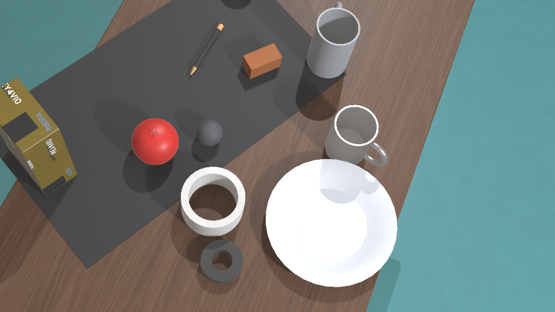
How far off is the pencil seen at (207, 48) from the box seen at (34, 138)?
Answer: Approximately 0.38 metres
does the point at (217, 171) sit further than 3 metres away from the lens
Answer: No
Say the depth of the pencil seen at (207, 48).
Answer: Approximately 1.26 metres
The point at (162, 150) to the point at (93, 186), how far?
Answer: Approximately 0.13 metres
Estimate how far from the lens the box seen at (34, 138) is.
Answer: Approximately 0.99 metres
